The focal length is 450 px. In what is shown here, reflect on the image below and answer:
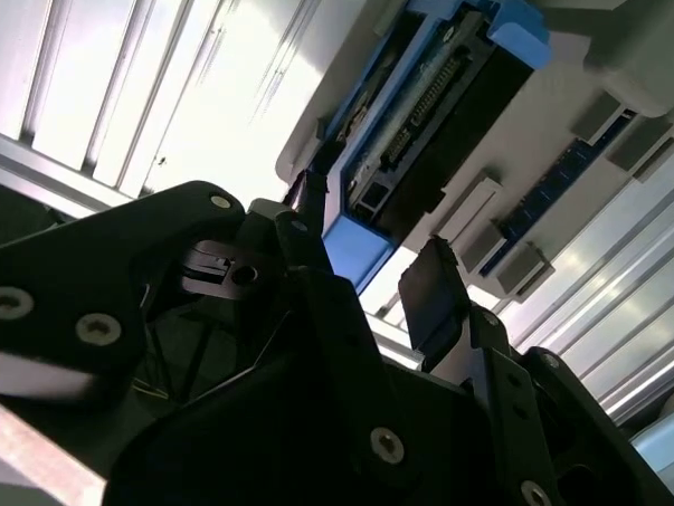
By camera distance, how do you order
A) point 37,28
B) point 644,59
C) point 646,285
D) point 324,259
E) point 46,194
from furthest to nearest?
point 646,285, point 46,194, point 37,28, point 644,59, point 324,259

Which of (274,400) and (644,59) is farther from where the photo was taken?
(644,59)

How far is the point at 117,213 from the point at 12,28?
0.256 m

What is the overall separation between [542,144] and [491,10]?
18.5 cm

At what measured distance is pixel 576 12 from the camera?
16.2 centimetres

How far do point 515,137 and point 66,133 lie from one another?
289mm

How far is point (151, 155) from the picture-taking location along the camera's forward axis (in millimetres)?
296

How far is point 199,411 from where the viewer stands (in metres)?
0.065

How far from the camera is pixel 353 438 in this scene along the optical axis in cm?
6.2

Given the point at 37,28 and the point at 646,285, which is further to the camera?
the point at 646,285

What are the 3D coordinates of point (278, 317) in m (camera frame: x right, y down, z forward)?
(-0.012, 0.014, 0.094)

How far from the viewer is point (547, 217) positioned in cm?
30.9

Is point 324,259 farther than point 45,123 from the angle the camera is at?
No

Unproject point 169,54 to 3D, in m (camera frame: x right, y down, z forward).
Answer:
(-0.100, -0.119, 0.264)

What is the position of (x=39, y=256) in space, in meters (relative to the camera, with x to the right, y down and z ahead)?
(-0.046, 0.001, 0.069)

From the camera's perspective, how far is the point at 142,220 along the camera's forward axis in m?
0.087

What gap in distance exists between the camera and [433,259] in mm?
144

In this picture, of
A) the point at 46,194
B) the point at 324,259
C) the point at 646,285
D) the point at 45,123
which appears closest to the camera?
the point at 324,259

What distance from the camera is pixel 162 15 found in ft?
0.832

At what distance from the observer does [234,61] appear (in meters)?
0.266

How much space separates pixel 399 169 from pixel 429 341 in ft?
0.173

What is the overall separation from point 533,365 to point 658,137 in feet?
0.745

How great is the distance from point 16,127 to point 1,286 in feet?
0.939
